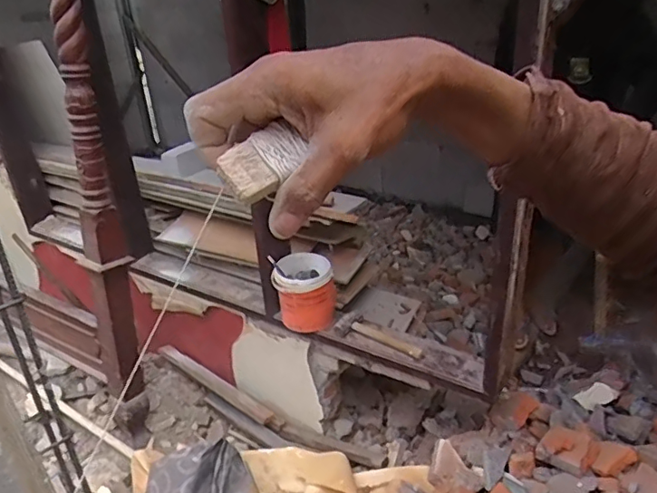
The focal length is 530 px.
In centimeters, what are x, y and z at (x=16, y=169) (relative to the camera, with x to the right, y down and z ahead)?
(-145.7, -36.2, 246.7)

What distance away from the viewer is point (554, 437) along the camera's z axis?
1460 mm

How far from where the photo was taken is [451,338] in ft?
8.022

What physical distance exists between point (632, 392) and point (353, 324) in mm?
1038

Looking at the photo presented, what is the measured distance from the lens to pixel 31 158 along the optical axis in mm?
2451

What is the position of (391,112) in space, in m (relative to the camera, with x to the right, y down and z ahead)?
(0.032, -0.068, 0.270)

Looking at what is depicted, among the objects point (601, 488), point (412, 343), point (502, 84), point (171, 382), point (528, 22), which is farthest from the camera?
point (171, 382)

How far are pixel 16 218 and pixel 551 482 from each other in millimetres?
2492

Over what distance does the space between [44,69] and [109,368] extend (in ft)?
4.354

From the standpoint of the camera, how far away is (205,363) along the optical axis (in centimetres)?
217.2

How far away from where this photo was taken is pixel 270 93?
0.862 ft

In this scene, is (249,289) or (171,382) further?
(171,382)

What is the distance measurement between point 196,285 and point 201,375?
438 millimetres

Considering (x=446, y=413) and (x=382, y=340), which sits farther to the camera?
(x=446, y=413)

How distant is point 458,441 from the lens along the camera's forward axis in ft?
5.225

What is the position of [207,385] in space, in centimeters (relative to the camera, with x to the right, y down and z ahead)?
(-47.9, 55.3, 210.0)

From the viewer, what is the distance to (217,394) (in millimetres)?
2069

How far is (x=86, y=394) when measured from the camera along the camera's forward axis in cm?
227.6

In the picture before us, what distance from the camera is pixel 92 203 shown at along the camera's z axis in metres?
1.642

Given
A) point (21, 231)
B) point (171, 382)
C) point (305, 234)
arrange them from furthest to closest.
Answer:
point (21, 231) > point (171, 382) > point (305, 234)

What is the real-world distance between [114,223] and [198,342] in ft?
1.972

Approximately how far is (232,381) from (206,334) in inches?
9.19

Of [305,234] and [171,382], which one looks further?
[171,382]
